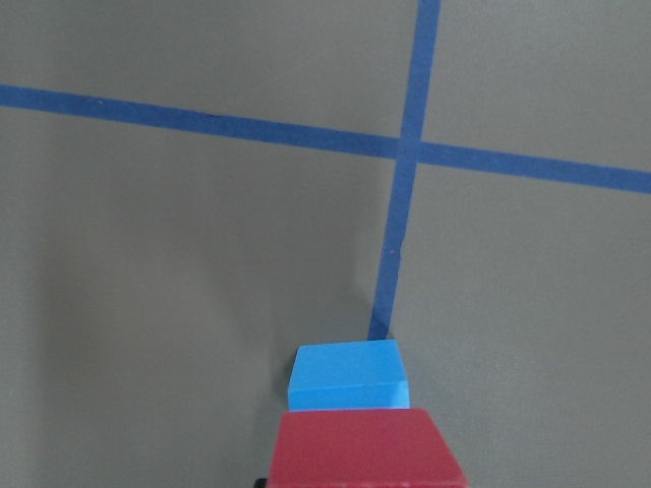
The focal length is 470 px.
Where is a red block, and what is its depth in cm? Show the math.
Location: (385, 447)
Edge pixels: (276, 448), (448, 448)
Size in the image = 448 - 276 = 172 px
Actual size ~ 5.2 cm
Distance from the camera = focal length * actual size / size in the image = 470 * 5.2 / 172 = 14.2 cm
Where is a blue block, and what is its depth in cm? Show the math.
Location: (344, 375)
Edge pixels: (291, 377), (405, 373)
Size in the image = sqrt((405 - 291)**2 + (377 - 373)**2) = 114 px
Actual size ~ 4.6 cm
Distance from the camera = focal length * actual size / size in the image = 470 * 4.6 / 114 = 19.0 cm
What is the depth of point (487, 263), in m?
0.230
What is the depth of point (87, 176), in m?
0.226
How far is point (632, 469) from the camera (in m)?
0.243
